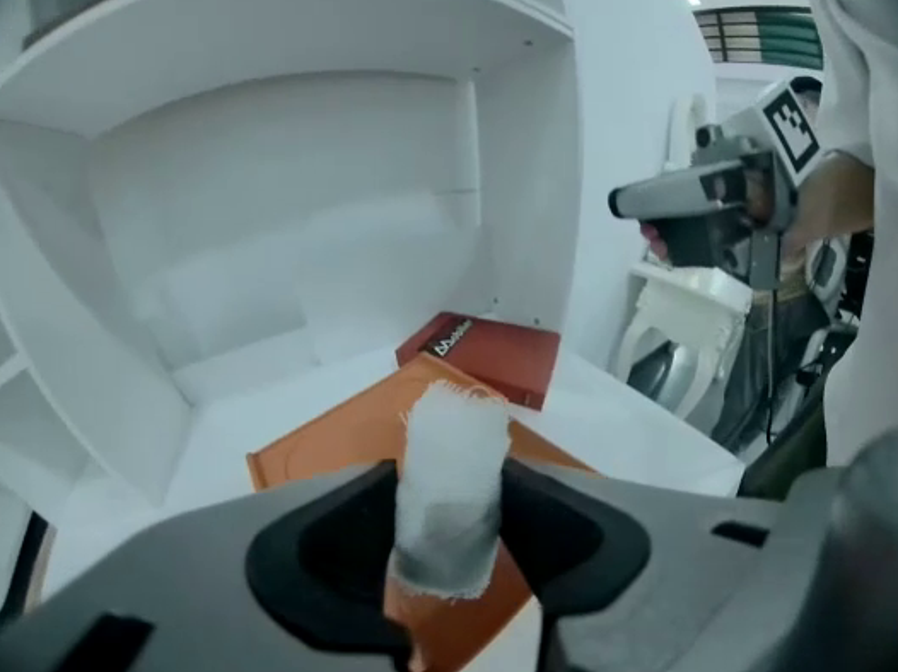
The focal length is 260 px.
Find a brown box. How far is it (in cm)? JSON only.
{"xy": [504, 357], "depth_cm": 41.2}
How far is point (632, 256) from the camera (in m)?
0.960
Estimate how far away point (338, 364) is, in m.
0.479
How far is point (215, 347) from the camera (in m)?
0.405
